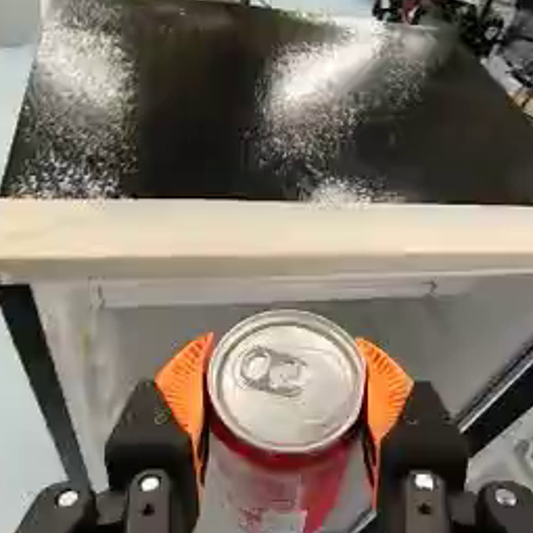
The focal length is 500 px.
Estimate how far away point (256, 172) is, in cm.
36.5
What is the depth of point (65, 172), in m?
0.328
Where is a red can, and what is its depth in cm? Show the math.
Pixel: (287, 371)
Edges: (214, 425), (354, 425)
Apparent span = 354 - 214 = 140 px
Real span ≈ 4.2 cm
Depth = focal length * real span / apparent span = 500 * 4.2 / 140 = 15.0 cm
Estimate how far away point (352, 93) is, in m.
0.472
